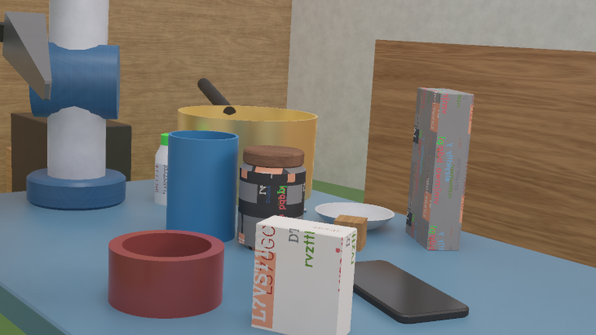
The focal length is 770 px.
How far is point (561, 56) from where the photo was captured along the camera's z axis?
118.2cm

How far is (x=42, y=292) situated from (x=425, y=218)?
16.63 inches

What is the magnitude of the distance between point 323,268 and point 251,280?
0.534 ft

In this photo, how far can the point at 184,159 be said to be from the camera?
0.824 meters

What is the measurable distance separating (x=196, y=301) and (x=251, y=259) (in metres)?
0.170

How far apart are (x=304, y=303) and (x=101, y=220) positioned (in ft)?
1.335

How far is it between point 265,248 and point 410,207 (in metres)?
0.366

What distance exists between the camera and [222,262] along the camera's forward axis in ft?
2.148

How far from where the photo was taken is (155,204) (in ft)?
3.328

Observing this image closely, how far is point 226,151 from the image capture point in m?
0.831

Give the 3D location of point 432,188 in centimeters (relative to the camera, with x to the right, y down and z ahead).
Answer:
(14.8, 2.3, 85.2)

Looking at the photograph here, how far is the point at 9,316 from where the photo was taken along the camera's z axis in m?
0.667

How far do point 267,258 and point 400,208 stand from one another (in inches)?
34.59

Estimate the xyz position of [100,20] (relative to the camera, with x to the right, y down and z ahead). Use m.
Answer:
(-0.249, -0.185, 0.977)

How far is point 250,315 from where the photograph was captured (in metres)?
0.635

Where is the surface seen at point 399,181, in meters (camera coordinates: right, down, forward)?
(0.190, 0.026, 1.444)

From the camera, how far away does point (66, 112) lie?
955mm

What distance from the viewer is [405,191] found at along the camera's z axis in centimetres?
143.5
